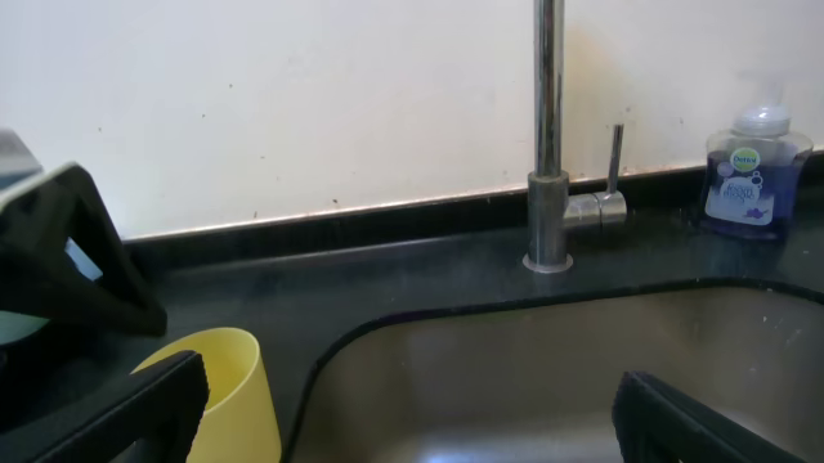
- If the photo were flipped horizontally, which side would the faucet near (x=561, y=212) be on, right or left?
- left
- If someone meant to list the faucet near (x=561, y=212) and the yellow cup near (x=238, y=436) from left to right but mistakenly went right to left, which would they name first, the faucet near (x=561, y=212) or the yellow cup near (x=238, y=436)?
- the faucet
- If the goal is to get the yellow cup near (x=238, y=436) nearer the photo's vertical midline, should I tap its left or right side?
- left
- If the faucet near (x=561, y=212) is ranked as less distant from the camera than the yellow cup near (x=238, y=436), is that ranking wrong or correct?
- wrong
